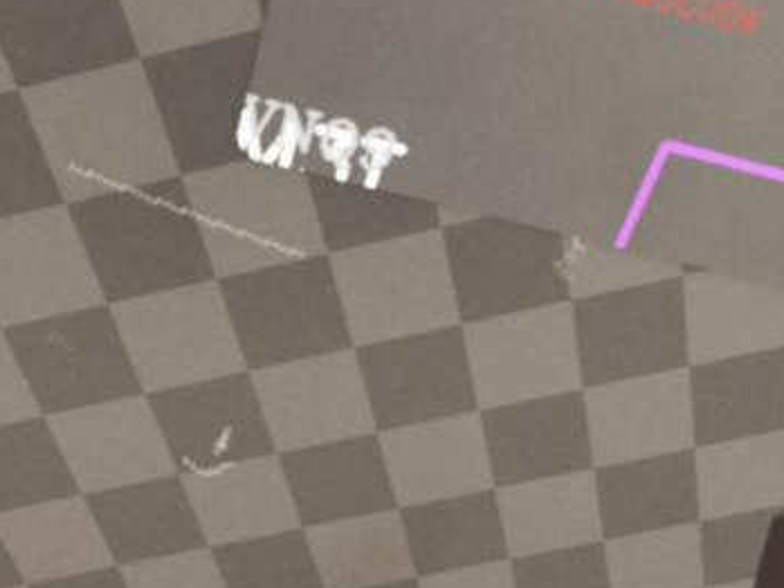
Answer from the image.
**Question:** How should I move — left/right, up/down — so the gripper aims at the card @ (632, 5), in inches?
**Answer:** right 1.4, then up 1.8

**Question:** gripper pushed 2.8 inches where it points... still short of the card @ (632, 5)? Reply YES or NO.
**Answer:** NO

**Question:** Do I correct left or right to get aligned with the spot at pixel (64, 203)?
**Answer:** left

**Question:** What's the left-right, up-down, front-back correction to get the jaws on the spot at pixel (744, 243), in inches?
**Answer:** right 2.2, then up 0.6, then forward 1.7

**Question:** In the wrist view, how should the gripper be shifted to sit in line with the spot at pixel (306, 225), in inches?
**Answer:** left 0.1, then up 0.7

**Question:** What's the depth to the spot at pixel (306, 225), in inches? Just the number.
**Answer:** 4.9

**Question:** Distance of the spot at pixel (64, 203) from the lens, in inches? Just the number.
**Answer:** 4.8

